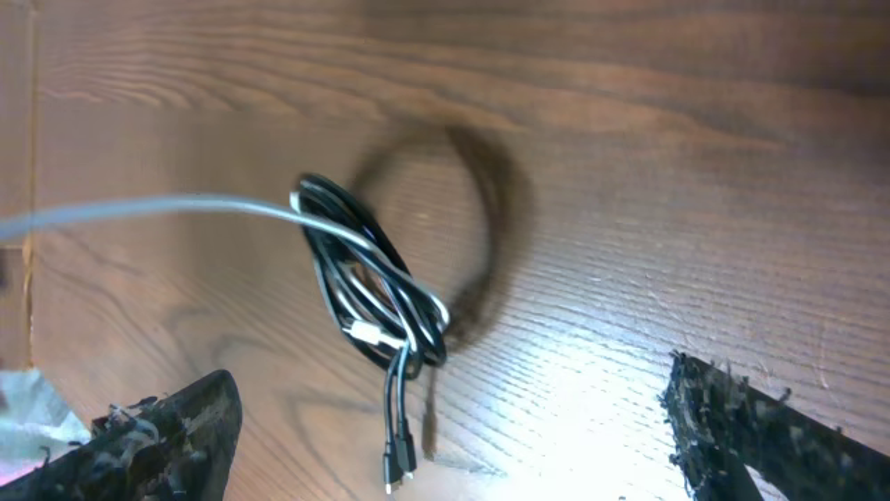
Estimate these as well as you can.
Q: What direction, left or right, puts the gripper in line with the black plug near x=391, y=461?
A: left
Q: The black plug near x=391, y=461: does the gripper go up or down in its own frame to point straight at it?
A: down
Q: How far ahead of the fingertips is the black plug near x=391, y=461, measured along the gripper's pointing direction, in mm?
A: around 113 mm
